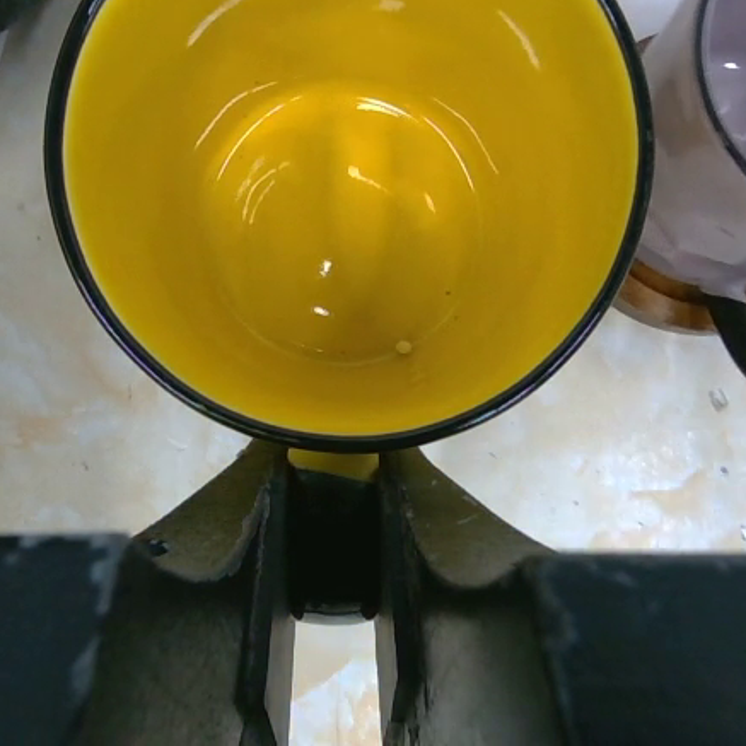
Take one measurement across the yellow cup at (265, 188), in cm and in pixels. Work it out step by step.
True size ≈ 8.6 cm
Endpoints: (50, 188), (647, 188)
Apparent size = 647 - 50 = 597 px
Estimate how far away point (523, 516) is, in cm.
23.3
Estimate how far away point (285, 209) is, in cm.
15.3
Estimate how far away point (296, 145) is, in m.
0.151
